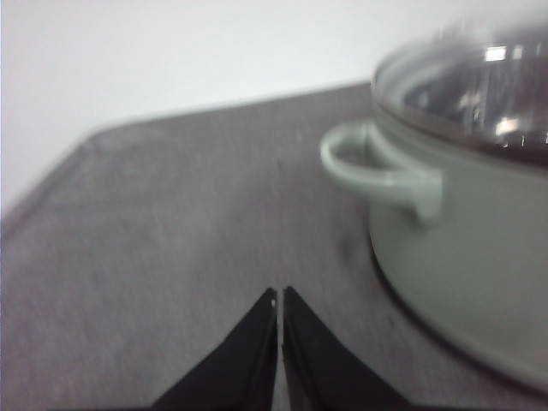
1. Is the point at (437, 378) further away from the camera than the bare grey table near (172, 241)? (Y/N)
N
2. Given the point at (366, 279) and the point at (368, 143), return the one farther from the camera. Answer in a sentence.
In this photo, of the point at (366, 279) and the point at (368, 143), the more distant one is the point at (366, 279).
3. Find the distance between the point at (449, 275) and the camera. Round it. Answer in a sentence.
Seen from the camera, the point at (449, 275) lies at a depth of 19 cm.
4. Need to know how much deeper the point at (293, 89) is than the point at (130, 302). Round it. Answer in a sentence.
The point at (293, 89) is more remote from the camera than the point at (130, 302) by 42 cm.
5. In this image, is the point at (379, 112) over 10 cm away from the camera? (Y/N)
Y
